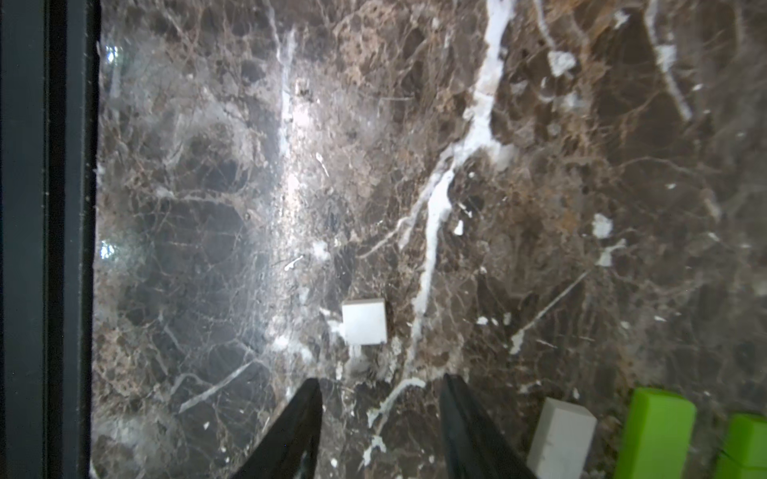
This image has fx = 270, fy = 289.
- Measured from the gripper's fingertips, which is closer: the bright green drive at (x=655, y=435) or the pale grey rectangular usb drive at (x=563, y=430)?
= pale grey rectangular usb drive
- Which way, left or right, should the small white square plastic cap at (x=364, y=322) be dragged across the image to reach the pale grey rectangular usb drive at (x=563, y=430)?
= right
- If the small white square plastic cap at (x=364, y=322) were slid to the bright green drive at (x=655, y=435), which way would it move in the image, down or up?
= down
